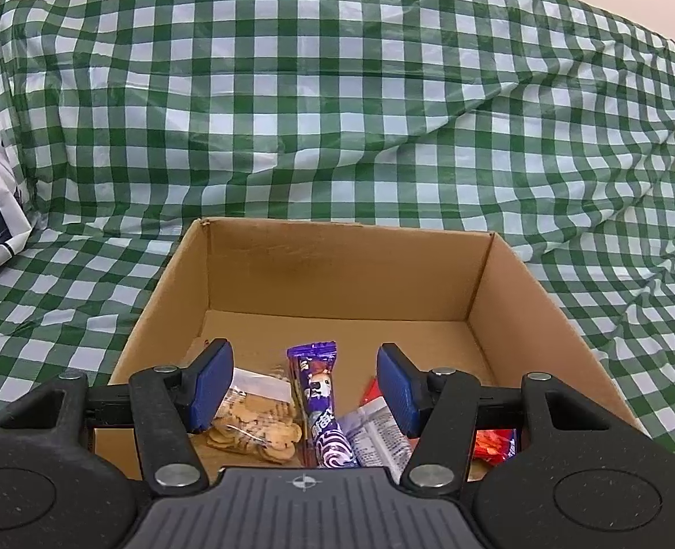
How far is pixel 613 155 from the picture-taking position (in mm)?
660

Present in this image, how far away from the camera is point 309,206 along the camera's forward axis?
628mm

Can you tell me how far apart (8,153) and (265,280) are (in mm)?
435

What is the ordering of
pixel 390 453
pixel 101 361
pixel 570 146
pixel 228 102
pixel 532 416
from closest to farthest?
1. pixel 532 416
2. pixel 390 453
3. pixel 101 361
4. pixel 228 102
5. pixel 570 146

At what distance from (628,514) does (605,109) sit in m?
0.856

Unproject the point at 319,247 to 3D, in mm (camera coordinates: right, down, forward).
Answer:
(-17, -25, 402)

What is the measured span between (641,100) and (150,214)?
3.153 feet

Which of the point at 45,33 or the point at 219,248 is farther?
the point at 45,33

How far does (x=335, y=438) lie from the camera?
10.75 inches

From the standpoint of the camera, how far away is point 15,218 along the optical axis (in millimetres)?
439

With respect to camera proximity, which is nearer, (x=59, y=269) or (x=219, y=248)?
(x=219, y=248)

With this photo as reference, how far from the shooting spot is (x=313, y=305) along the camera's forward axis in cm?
43.3

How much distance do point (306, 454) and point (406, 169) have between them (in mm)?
478

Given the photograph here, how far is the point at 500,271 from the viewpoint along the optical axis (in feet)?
1.301

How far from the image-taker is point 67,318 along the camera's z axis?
0.402 metres

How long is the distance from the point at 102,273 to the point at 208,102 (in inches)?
11.19

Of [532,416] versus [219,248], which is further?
[219,248]

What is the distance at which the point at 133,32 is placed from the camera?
0.522m

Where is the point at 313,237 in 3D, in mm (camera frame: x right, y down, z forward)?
(-22, -34, 396)

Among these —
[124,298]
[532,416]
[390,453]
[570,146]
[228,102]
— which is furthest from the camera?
[570,146]

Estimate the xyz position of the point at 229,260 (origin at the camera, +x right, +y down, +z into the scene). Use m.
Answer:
(-0.101, -0.013, 0.397)

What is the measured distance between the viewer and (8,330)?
1.192ft

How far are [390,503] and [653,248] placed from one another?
0.895 m
